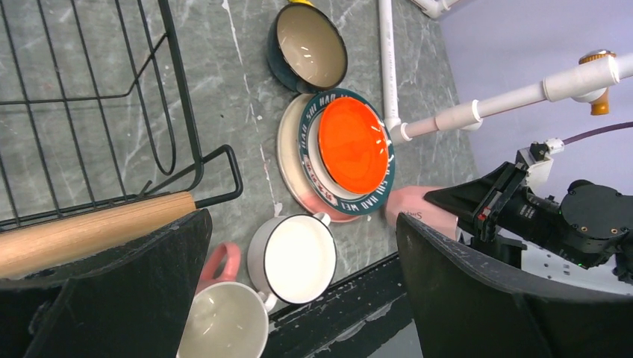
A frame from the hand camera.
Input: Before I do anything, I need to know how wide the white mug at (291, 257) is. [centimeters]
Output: 11.4 cm
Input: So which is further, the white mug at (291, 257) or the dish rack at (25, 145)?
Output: the white mug
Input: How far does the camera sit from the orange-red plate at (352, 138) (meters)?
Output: 0.509 m
